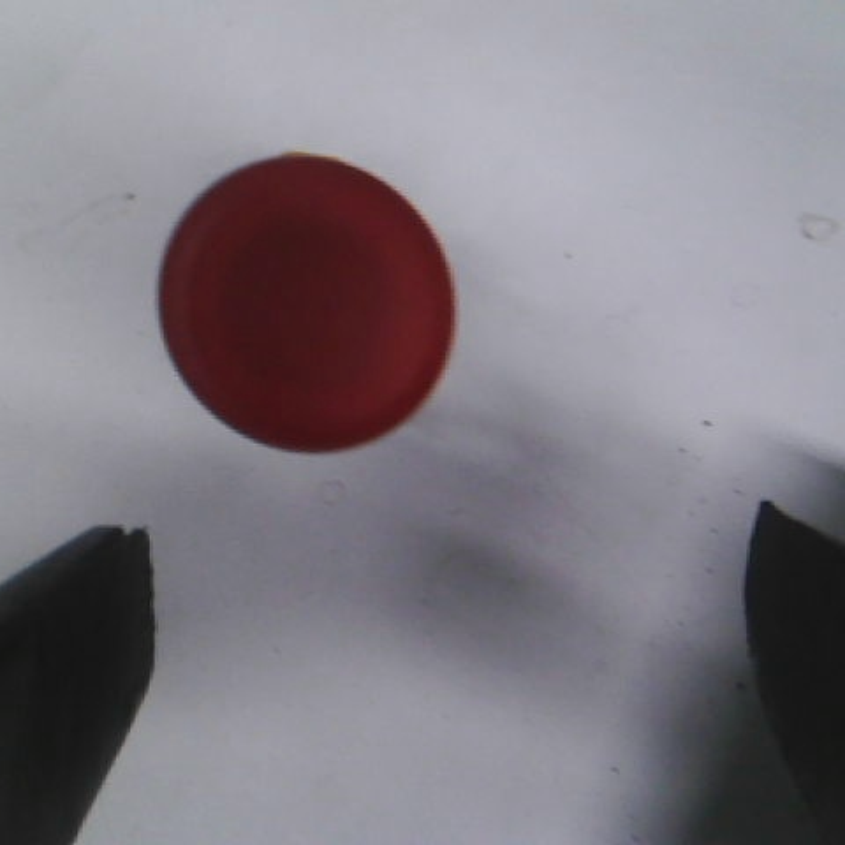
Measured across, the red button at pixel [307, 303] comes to 3.8 centimeters.
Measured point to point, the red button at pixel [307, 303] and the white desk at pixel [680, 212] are 11.2 centimeters apart.
